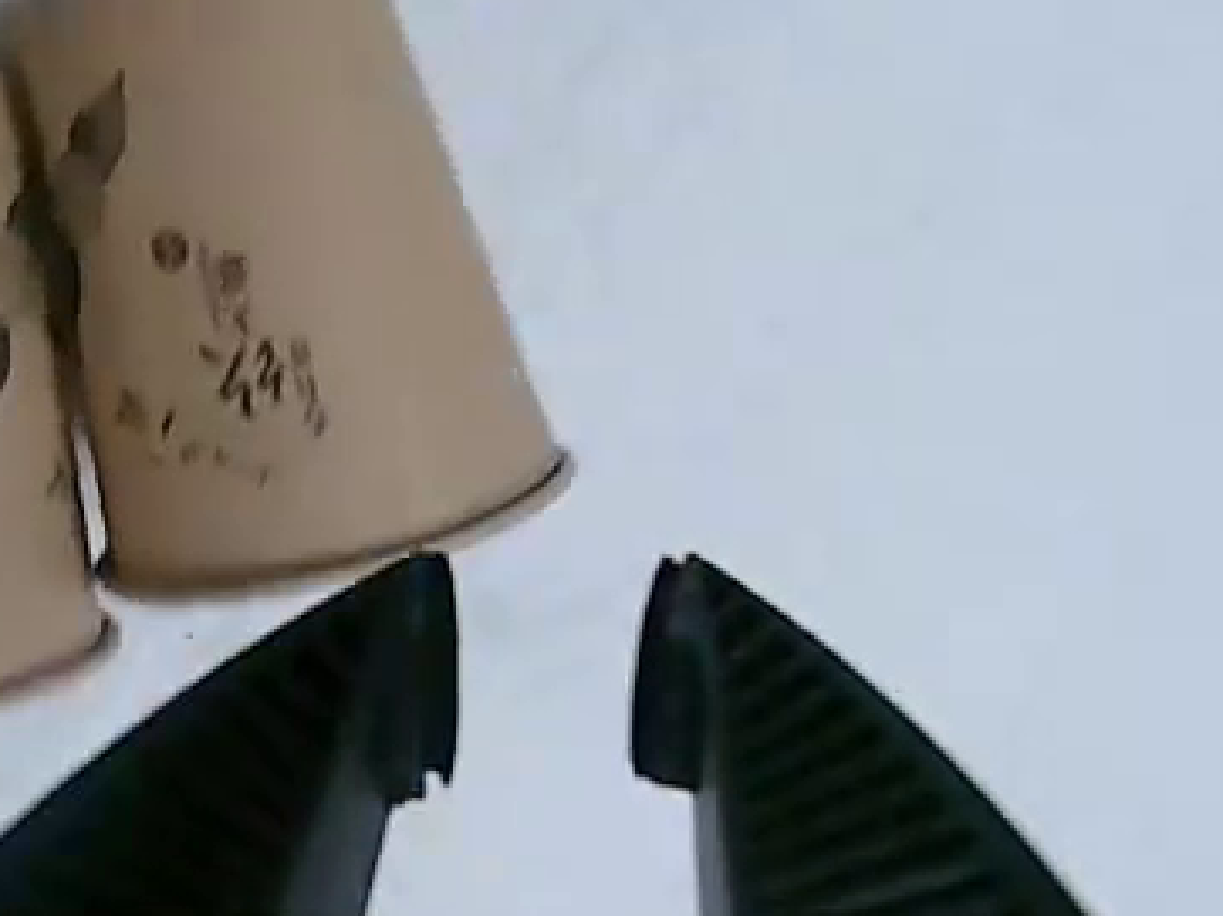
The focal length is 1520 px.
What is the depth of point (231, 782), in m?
0.108
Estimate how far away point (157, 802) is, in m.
0.106
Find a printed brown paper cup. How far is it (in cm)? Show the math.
Pixel: (265, 305)
Opposite edges: (80, 293), (471, 216)
Apparent size = √((471 - 80)² + (293 - 216)²) = 399 px
Physical size ≈ 5.8 cm
Distance from the camera = focal length · physical size / apparent size = 1520 · 5.8 / 399 = 22.1 cm
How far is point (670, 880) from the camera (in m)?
0.315
